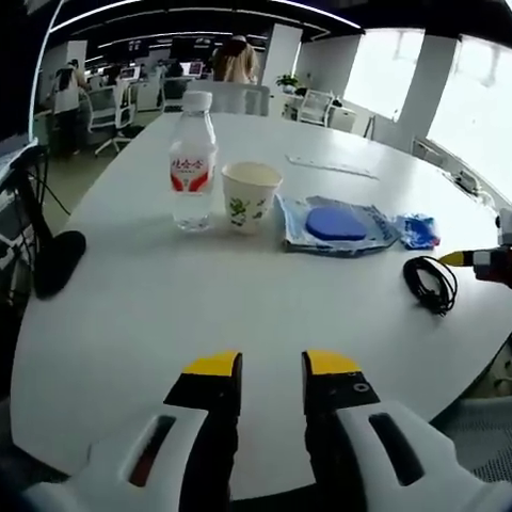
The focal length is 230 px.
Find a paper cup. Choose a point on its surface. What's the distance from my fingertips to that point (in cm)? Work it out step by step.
Where the fingertips would meet: pixel (268, 341), depth ~ 12.4 cm
Paper cup: pixel (250, 184), depth ~ 23.8 cm
Forward = object depth - fingertip depth = 23.8 - 12.4 = 11.4 cm
Right of the fingertips ~ -2.2 cm
Down from the fingertips ~ -12.8 cm
Distance = sqrt(forward**2 + right**2 + down**2) = sqrt(11.4**2 + (-2.2)**2 + (-12.8)**2) = 17.3 cm
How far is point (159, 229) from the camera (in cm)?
27.4
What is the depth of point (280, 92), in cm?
293.0
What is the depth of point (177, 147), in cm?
20.0
